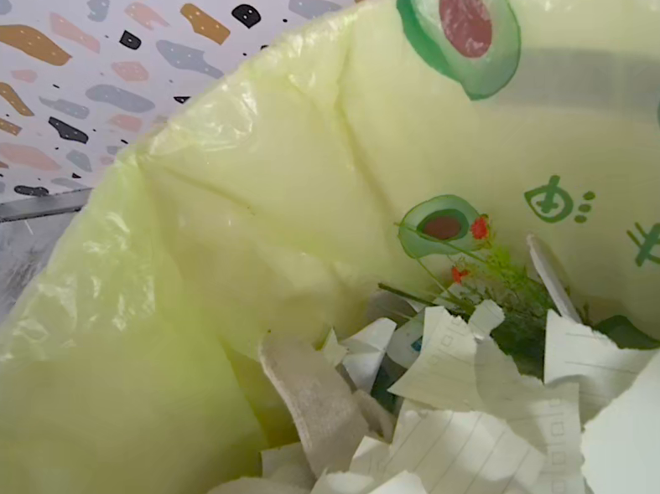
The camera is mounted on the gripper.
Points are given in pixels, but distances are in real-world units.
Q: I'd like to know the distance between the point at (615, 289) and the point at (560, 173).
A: roughly 5.1 cm
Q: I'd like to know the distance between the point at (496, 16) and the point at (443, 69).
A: roughly 2.4 cm
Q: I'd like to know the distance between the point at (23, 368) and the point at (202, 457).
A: roughly 7.3 cm
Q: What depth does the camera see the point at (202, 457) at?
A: roughly 22.5 cm
